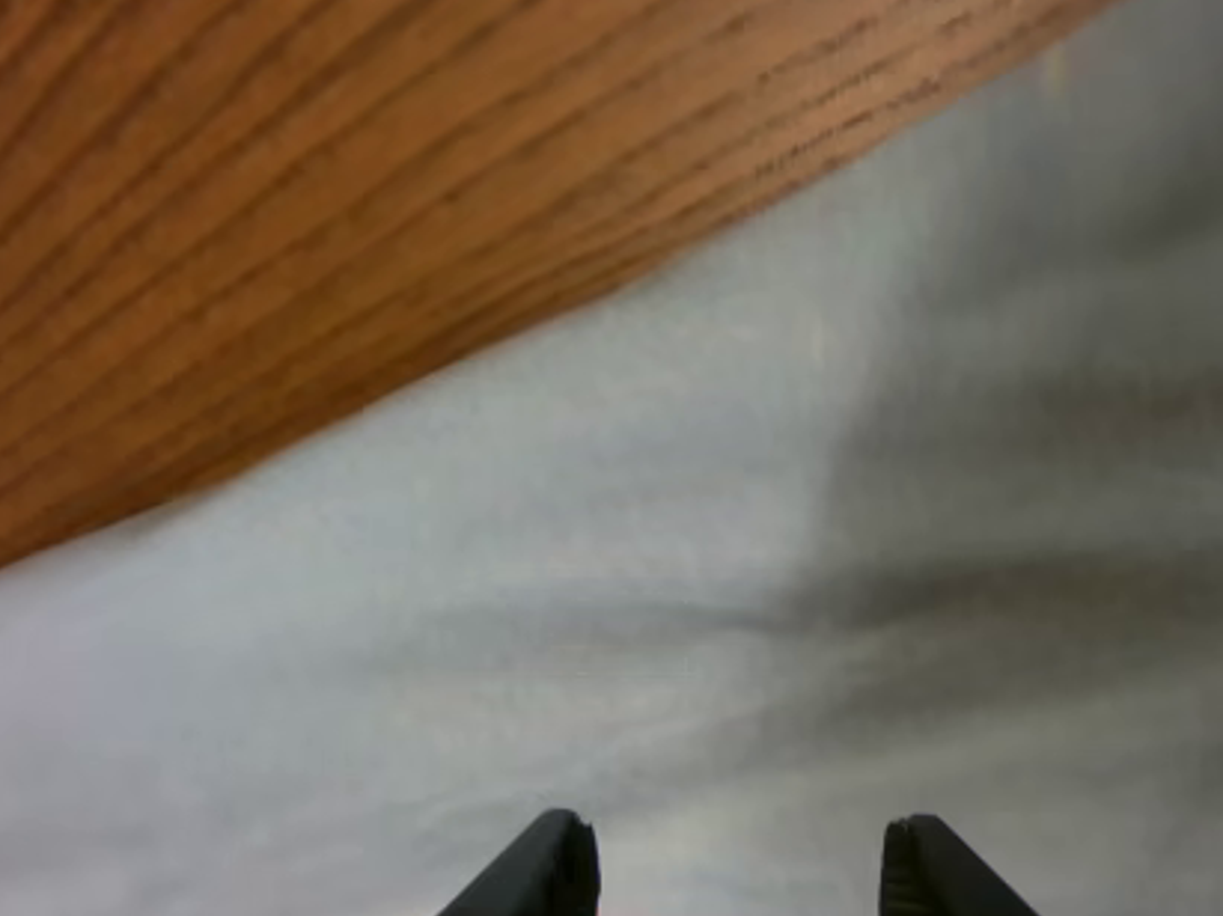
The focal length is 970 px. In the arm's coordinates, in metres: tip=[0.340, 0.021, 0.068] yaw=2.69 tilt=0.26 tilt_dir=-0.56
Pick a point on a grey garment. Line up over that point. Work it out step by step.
Grey garment: pixel (1084, 510)
Spot straight below the gripper: (854, 549)
Error right in the image ~ 0.035 m
Error up in the image ~ 0.012 m
Image right, in the arm's axes = (cos(yaw), sin(yaw)) = (cos(2.69), sin(2.69)) = (-0.900, 0.436)
Image up, in the arm's axes = (-sin(yaw), cos(yaw)) = (-0.436, -0.900)
Move = error right * image right + error up * image up = 0.035 * (-0.900, 0.436) + 0.012 * (-0.436, -0.900) = (-0.037, 0.004) m
Goal = tip + move = (0.340, 0.021) + (-0.037, 0.004) = (0.303, 0.025) m
Distance to move = sqrt((-0.037)**2 + 0.004**2) = 0.037 m
Lined up to begin with (within 0.02 m)? 0.037 >= 0.02, so no
